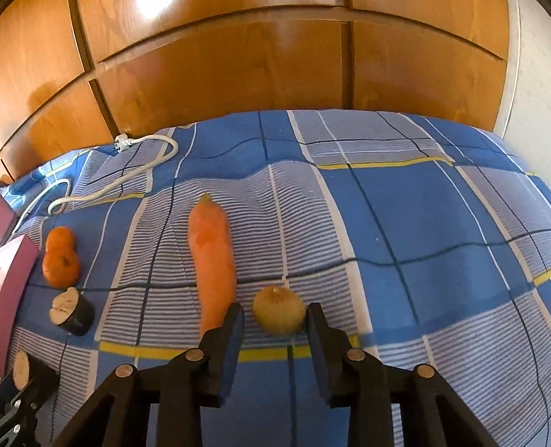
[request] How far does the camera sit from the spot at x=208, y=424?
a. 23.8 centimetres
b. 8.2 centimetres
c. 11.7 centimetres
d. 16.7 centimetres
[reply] b.
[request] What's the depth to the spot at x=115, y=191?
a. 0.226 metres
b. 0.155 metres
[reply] a.
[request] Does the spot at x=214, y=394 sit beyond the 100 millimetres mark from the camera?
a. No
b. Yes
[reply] a.
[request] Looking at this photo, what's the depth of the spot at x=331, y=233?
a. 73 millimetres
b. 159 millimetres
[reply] b.
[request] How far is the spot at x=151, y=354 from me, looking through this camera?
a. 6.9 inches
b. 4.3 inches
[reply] b.
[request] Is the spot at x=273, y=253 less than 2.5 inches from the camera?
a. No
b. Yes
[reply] a.
